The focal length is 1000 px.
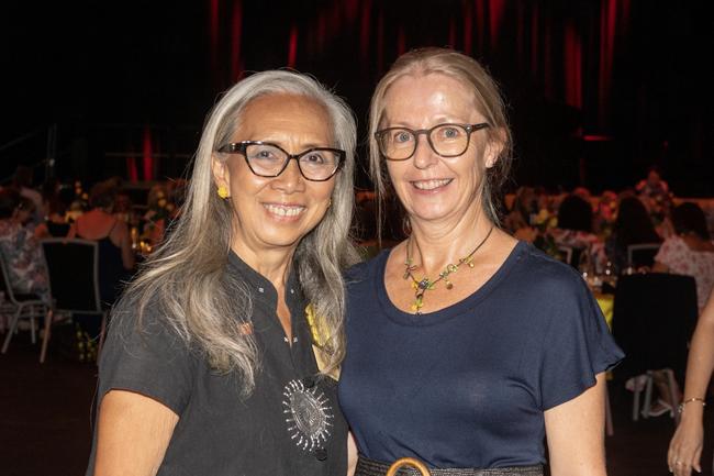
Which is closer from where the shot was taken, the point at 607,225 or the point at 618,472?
the point at 618,472

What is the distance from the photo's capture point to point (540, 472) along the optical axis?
1.97 meters

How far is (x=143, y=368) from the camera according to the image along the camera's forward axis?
1756 millimetres

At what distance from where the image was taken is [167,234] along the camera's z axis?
94.7 inches

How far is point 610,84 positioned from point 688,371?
61.4 ft

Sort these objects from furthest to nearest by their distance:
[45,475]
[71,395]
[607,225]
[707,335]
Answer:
[607,225] > [71,395] > [45,475] > [707,335]

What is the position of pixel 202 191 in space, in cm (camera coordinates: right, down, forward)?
(-32, -10, 209)

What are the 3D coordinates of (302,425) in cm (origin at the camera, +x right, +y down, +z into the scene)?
(-11, 37, 198)

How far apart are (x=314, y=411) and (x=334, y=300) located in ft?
1.02

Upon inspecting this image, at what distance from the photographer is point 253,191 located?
205 centimetres

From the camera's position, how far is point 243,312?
199 centimetres

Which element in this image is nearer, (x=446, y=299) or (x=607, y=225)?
(x=446, y=299)

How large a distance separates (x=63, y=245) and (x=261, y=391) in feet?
19.4

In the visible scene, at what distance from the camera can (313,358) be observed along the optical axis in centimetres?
214

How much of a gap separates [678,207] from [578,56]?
50.8 ft

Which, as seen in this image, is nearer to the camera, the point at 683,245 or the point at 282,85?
the point at 282,85

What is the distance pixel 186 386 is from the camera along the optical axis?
5.91ft

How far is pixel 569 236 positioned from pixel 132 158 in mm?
10831

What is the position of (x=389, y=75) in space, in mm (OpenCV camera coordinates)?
(71, -356, 2186)

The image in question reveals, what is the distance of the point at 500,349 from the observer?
197 centimetres

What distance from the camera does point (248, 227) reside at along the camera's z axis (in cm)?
206

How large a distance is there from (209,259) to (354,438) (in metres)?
0.50

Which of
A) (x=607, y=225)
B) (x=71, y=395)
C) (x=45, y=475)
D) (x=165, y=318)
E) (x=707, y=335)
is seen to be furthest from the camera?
(x=607, y=225)
